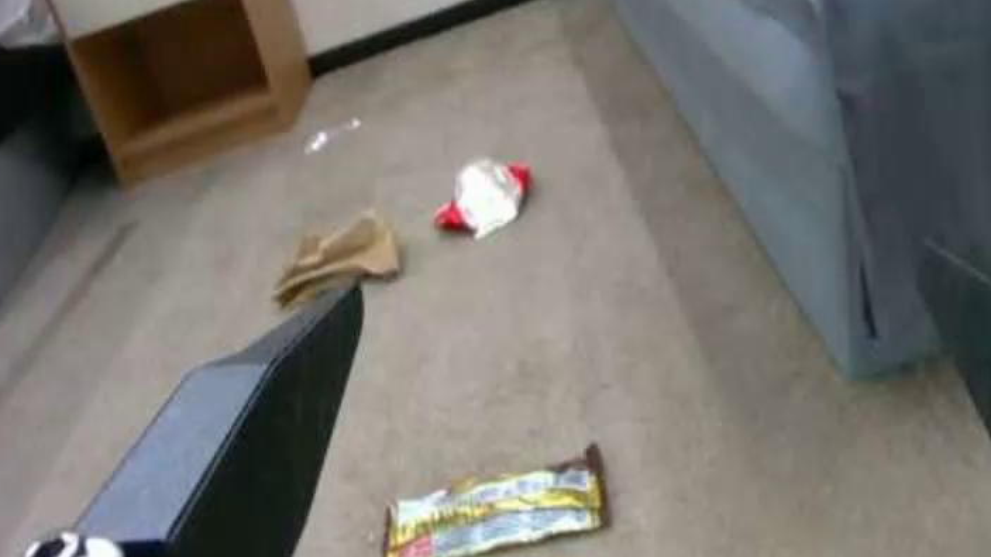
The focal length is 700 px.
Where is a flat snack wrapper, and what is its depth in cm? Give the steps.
Location: (494, 518)
Endpoints: (382, 547), (605, 483)
Span in pixels = √((605 − 382)² + (547 − 483)²) = 232 px
Actual span ≈ 20.5 cm
Distance = focal length × actual span ÷ span in pixels = 700 × 20.5 ÷ 232 = 61.9 cm
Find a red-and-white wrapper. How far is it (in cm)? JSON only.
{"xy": [485, 196], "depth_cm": 104.1}
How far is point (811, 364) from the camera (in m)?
0.673
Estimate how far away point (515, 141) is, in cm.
126.4
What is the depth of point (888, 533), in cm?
52.3
